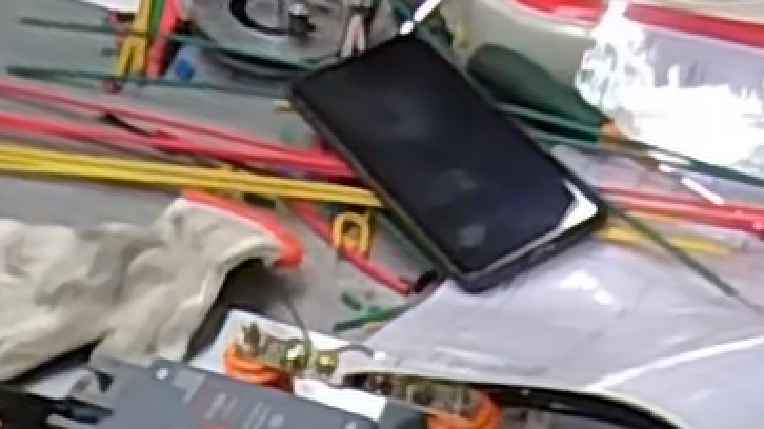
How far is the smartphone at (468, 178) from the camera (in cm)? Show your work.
Edge pixels: (343, 58), (545, 259)
Real size across the view ≈ 13.1 cm
Size in the image = √((545 − 343)² + (259 − 58)²) = 285 px
Focal length ≈ 1350 px
Distance = focal length × real size / size in the image = 1350 × 13.1 / 285 = 62.1 cm
